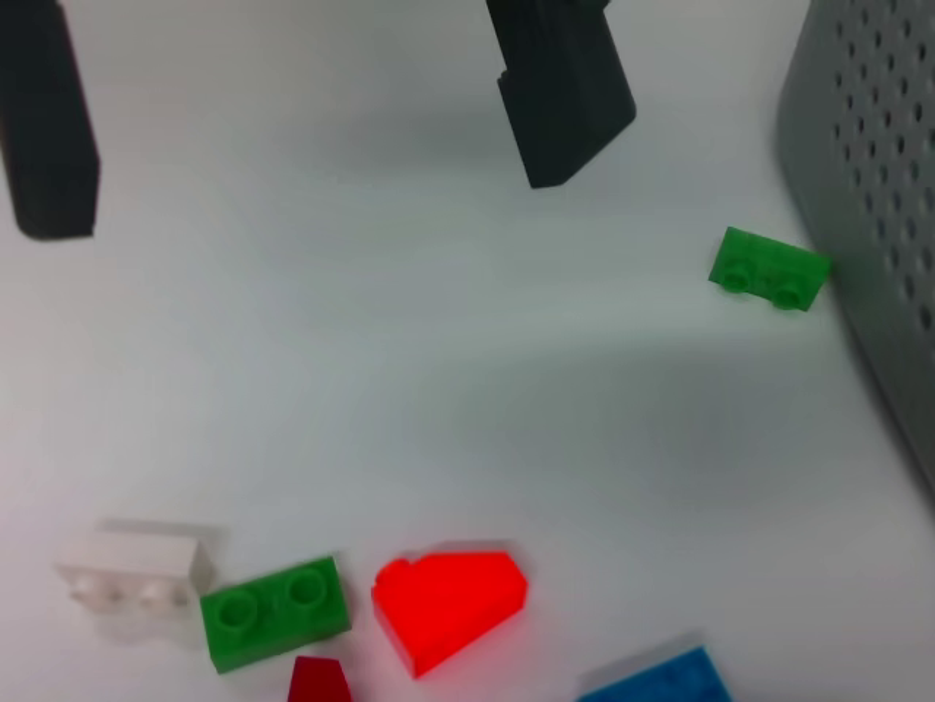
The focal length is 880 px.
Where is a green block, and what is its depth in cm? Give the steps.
Pixel: (271, 614)
Opposite edges: (207, 636), (341, 591)
Apparent size = sqrt((341 - 207)^2 + (636 - 591)^2) = 141 px
True size ≈ 3.0 cm
Distance from the camera = focal length * true size / apparent size = 880 * 3.0 / 141 = 18.7 cm
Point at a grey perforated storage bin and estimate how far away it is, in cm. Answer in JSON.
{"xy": [855, 138], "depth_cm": 24.7}
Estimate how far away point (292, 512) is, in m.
0.223
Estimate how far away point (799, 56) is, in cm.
27.8
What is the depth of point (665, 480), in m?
0.232
